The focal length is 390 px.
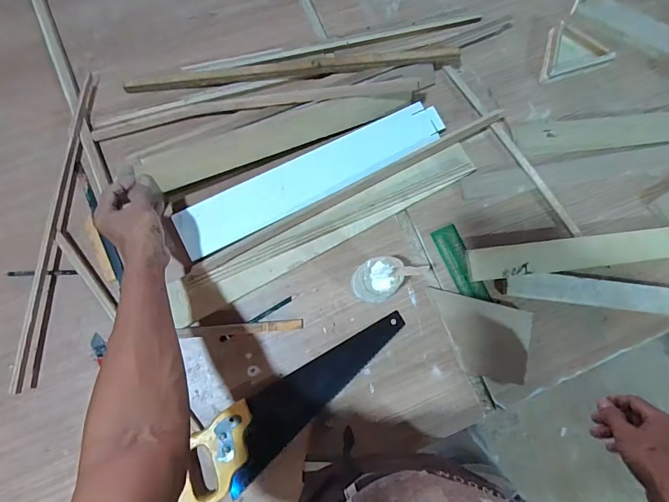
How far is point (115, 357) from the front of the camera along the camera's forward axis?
0.365 metres

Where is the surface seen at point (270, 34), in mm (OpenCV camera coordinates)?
(-121, -403, 721)

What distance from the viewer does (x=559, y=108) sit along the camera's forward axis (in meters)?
0.725

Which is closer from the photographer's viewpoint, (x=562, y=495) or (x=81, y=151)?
(x=81, y=151)

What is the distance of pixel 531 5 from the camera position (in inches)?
29.34

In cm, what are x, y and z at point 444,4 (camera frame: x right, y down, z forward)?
(20.8, -46.8, 74.5)

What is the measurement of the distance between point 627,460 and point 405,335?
11.70 inches

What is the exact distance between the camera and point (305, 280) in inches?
24.65

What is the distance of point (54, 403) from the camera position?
578 mm

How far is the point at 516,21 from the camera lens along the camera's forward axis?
0.735 meters

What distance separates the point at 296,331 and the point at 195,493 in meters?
0.259

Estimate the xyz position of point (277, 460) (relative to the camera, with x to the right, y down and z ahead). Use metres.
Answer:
(-0.083, 0.304, 0.561)

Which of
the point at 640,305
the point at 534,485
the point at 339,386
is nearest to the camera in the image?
the point at 339,386

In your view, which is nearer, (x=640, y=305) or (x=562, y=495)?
(x=640, y=305)

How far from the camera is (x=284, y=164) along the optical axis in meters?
0.639

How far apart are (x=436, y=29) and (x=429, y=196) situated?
0.324 metres

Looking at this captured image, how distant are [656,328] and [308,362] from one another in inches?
22.75

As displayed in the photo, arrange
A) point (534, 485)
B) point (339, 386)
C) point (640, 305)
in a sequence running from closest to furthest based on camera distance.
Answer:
point (339, 386) → point (640, 305) → point (534, 485)

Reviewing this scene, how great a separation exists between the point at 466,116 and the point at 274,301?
1.551ft

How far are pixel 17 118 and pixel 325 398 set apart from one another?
2.293ft

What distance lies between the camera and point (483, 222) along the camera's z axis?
2.221 ft

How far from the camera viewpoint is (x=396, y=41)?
709 millimetres
